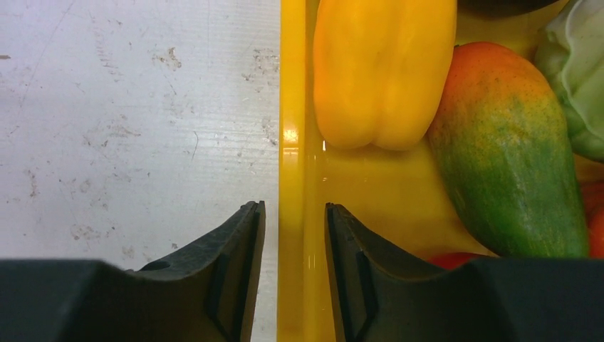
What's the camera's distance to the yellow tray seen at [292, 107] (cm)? About 14.1 centimetres from the camera.
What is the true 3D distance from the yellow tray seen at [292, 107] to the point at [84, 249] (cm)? The distance is about 18.2 centimetres.
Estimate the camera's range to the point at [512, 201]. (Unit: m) It's roughly 0.139 metres from the lens.
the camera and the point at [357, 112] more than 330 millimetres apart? no
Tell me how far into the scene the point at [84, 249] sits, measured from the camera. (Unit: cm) I'd say 21.2 centimetres.
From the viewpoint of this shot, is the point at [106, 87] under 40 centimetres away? yes
